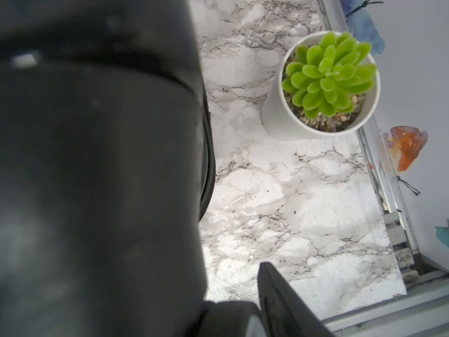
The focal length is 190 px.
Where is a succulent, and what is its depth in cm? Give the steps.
Pixel: (327, 76)
Endpoints: (320, 41), (337, 111)
Size in pixels = √((337 - 320)² + (111 - 41)²) = 72 px
Actual size ≈ 5.4 cm
Depth = focal length × actual size / size in pixels = 190 × 5.4 / 72 = 14.2 cm
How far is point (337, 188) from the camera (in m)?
0.251
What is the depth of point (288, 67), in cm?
16.1
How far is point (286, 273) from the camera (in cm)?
24.3
